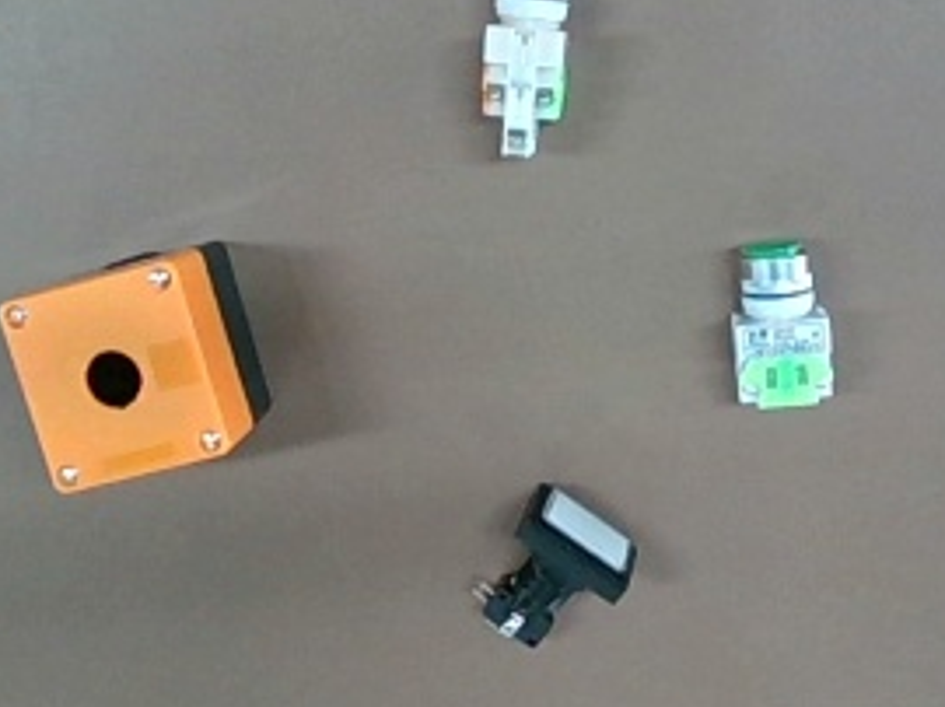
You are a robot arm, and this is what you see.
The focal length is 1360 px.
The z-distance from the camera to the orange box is 50.4 cm.
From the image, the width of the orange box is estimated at 8.6 cm.
